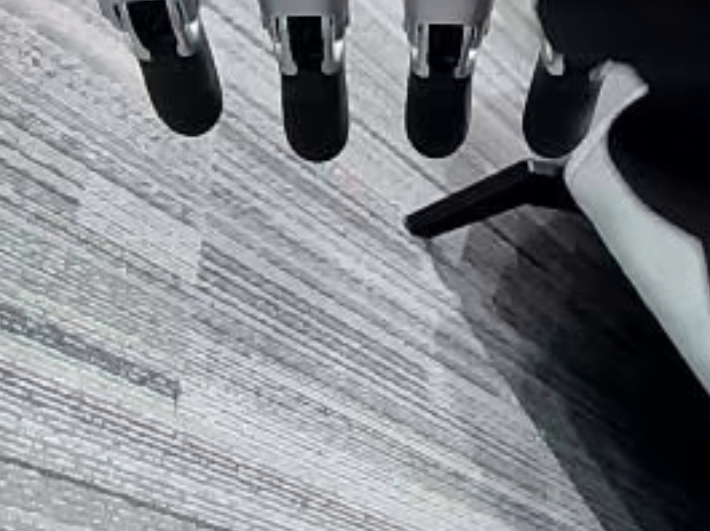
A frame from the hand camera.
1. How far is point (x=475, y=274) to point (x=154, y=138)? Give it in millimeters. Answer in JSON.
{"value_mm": 320}
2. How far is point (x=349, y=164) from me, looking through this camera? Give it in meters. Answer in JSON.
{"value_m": 0.641}
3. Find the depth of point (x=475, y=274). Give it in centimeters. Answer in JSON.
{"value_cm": 70.2}
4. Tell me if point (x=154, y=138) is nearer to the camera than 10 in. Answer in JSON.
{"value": false}
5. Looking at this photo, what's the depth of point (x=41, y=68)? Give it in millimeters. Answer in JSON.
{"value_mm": 435}
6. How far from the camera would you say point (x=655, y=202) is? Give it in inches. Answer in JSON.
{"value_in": 2.9}
